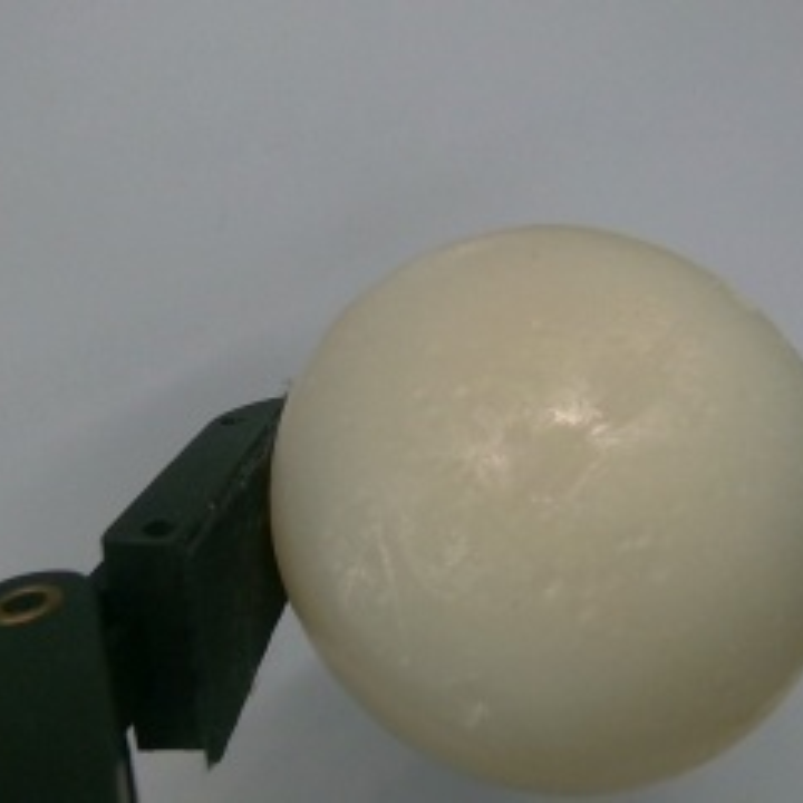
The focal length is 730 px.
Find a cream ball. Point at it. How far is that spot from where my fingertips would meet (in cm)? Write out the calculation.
Where the fingertips would meet: pixel (527, 450), depth ~ 11.4 cm
Cream ball: pixel (560, 476), depth ~ 7.0 cm
Forward = object depth - fingertip depth = 7.0 - 11.4 = -4.4 cm
Right of the fingertips ~ -0.1 cm
Down from the fingertips ~ 0.0 cm
Total distance = sqrt(forward**2 + right**2 + down**2) = sqrt((-4.4)**2 + (-0.1)**2 + 0.0**2) = 4.4 cm
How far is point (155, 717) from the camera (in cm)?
7.0
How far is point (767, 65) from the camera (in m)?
0.263
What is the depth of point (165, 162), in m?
0.227
